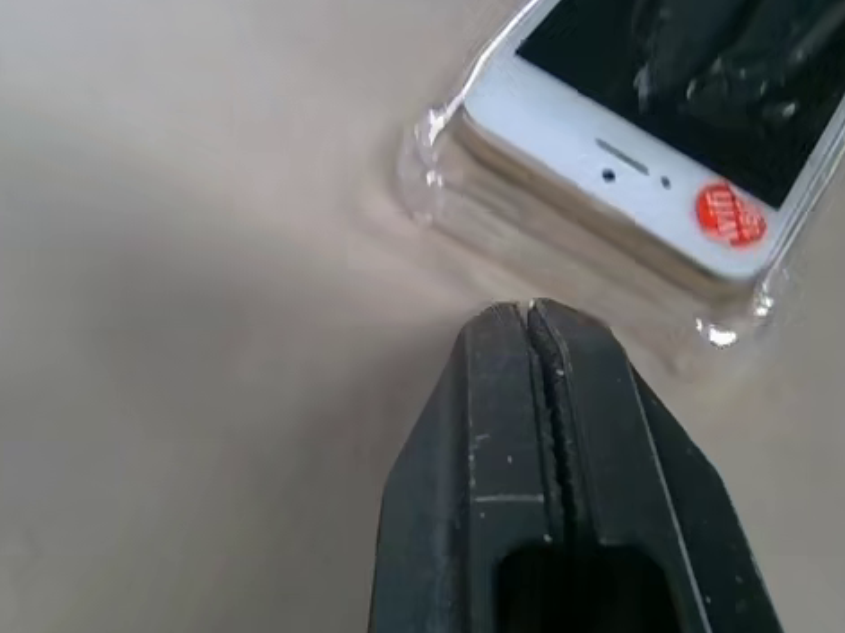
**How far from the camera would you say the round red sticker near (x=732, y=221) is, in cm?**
10.9cm

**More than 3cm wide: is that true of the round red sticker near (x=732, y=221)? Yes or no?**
no

